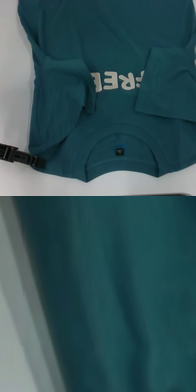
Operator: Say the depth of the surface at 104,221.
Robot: About 7.7 inches
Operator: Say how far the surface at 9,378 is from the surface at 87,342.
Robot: About 1.1 inches
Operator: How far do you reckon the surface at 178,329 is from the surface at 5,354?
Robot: About 2.9 inches
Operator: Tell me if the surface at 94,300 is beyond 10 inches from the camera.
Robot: No
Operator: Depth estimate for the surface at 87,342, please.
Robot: About 7.1 inches
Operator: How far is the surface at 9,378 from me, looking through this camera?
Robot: About 6.5 inches
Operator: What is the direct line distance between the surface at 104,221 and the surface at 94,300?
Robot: About 1.1 inches
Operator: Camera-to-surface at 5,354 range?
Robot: About 6.5 inches
